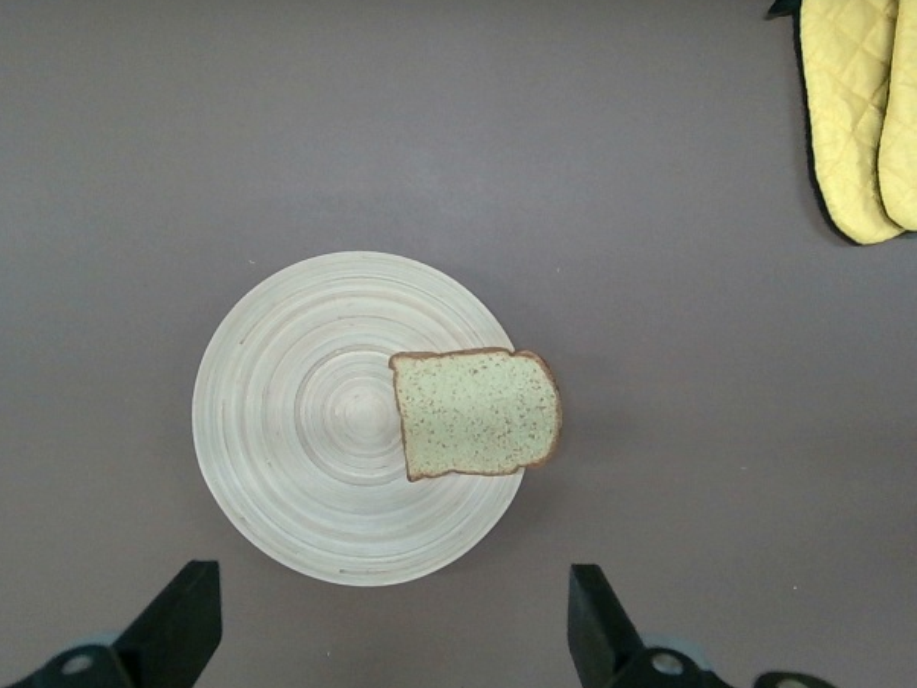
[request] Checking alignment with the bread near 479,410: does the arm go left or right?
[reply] right
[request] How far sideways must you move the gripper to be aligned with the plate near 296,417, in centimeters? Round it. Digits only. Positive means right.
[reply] -12
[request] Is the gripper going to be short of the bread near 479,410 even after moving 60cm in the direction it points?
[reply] No.
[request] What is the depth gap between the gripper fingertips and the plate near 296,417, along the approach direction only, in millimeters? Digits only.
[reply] 382
